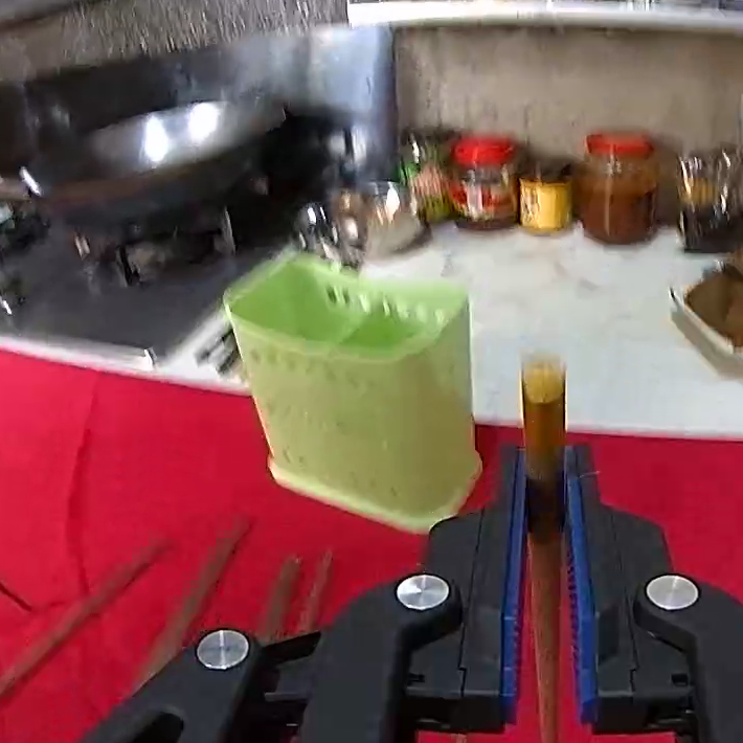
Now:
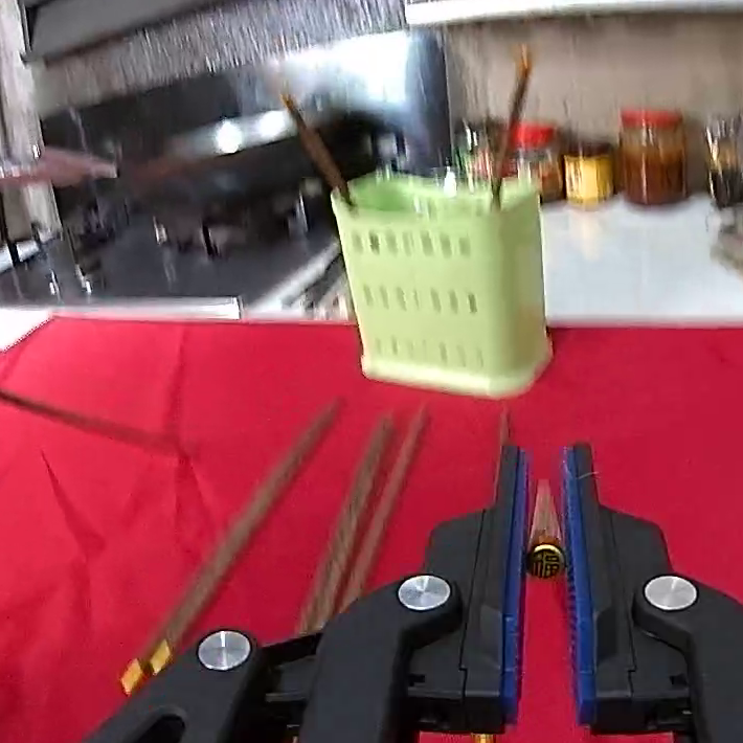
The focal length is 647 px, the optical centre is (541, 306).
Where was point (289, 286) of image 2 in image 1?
[206, 332]
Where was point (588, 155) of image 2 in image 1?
[547, 180]
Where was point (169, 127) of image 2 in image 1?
[97, 118]
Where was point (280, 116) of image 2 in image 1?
[214, 112]
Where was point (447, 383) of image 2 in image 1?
[360, 509]
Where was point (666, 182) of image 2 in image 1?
[631, 214]
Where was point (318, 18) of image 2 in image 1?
[259, 2]
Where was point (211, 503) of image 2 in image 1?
[111, 648]
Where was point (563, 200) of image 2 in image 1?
[516, 225]
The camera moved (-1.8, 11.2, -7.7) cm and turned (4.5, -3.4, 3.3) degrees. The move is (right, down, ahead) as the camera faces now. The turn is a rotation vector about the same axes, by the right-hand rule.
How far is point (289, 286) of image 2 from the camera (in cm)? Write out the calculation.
Same point in image 1: (206, 332)
Lens distortion: too large to triangulate
Estimated depth ≈ 68.1 cm
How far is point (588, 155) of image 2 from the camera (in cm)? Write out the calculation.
Same point in image 1: (547, 180)
Lens distortion: small
Without the rotation = (547, 180) rotated by (-4.5, 3.4, -3.3) degrees = (579, 231)
Parallax in y = 231 - 155 = 76 px
Pixels from centre = 231 - 306 = -75 px
Depth = (focal length * move down - pixels from centre * move ahead) / parallax = (647 * 11.2 - (-75) * (-7.7)) / 76 = (7246.4 - 577.5) / 76 = 6668.9 / 76 = 87.7 cm
